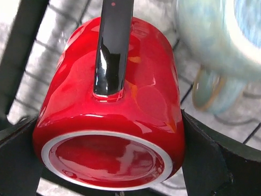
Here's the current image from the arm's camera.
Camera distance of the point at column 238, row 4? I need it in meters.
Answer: 0.105 m.
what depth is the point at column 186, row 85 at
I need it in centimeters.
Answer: 23.9 cm.
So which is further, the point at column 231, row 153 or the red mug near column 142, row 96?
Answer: The red mug near column 142, row 96.
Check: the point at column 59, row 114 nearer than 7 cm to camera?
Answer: No.
